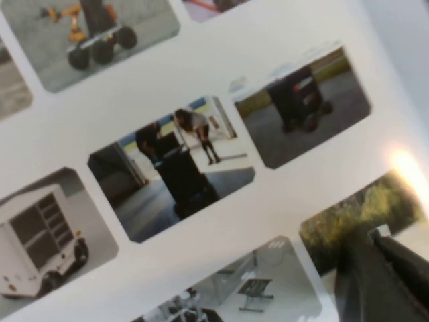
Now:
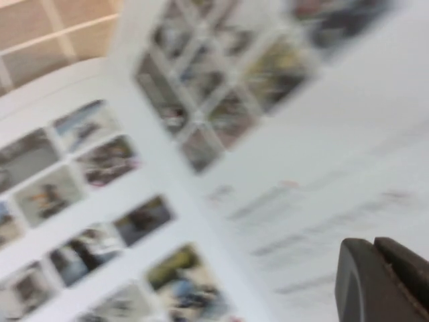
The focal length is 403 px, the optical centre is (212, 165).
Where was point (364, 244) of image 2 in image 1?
on the gripper
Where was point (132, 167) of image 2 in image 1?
out of view
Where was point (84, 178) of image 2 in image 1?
out of view
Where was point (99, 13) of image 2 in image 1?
out of view
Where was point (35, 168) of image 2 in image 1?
out of view
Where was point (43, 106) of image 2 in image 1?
out of view
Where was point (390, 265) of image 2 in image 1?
on the gripper
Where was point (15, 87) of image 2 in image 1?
out of view
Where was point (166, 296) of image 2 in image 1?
hidden
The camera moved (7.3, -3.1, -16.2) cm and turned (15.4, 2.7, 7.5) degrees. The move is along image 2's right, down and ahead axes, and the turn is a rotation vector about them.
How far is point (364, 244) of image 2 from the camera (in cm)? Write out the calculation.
Same point in image 1: it moves with the camera, so can't triangulate
Estimated depth: about 10.5 cm
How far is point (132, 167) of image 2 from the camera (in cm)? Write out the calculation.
Same point in image 1: out of view, so can't triangulate
Estimated depth: about 29.8 cm
